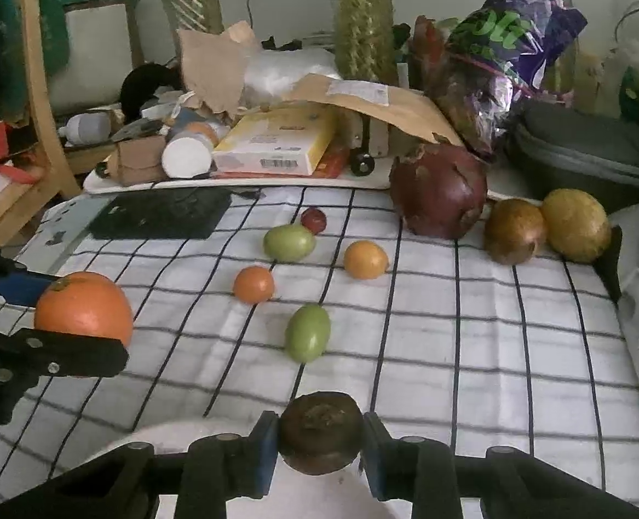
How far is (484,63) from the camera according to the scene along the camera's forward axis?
0.34 m

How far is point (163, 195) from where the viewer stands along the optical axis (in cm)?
40.0

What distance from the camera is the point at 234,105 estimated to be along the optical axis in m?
0.44

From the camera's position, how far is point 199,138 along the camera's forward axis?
1.323 ft

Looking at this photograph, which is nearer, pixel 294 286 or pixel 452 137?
pixel 294 286

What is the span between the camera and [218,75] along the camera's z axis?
17.09 inches

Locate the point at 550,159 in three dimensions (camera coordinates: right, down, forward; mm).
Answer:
(189, -89, 296)

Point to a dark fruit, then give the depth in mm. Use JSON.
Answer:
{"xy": [320, 431], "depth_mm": 125}

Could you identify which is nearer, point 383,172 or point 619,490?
point 619,490

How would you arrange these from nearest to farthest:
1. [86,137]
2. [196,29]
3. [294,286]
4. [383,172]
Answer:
[294,286]
[383,172]
[196,29]
[86,137]

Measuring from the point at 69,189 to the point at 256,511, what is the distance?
884mm

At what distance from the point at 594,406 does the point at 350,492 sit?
15.8cm

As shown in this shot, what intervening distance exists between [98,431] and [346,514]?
16.4 centimetres

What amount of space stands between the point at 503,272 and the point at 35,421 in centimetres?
35.8

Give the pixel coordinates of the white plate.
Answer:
(193, 436)

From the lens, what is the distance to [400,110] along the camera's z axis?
361 mm

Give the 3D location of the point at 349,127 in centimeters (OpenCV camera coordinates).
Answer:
(3.1, -14.3, 42.7)

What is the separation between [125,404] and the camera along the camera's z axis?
0.23 metres

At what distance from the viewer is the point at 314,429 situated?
4.94 inches
